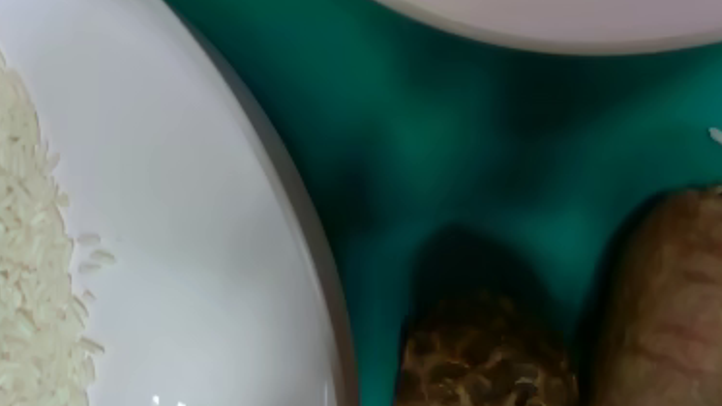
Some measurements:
[request] Tell me if the small orange carrot-like stick @ (664, 389) is farther away than pixel (202, 87). True or false?
[reply] false
[request] Estimate how far from the lens the large round white plate @ (211, 343) is. [inches] Number only.
[reply] 5.5
[request] Along the viewing direction, how far away is pixel (113, 84)? [inches] Number only.
[reply] 5.3
[request] What distance is pixel (422, 91) from the camera at? [inches] Number only.
[reply] 5.2
[request] From the viewpoint of this shot, is pixel (542, 87) under 9.9 inches away? True or false?
[reply] true
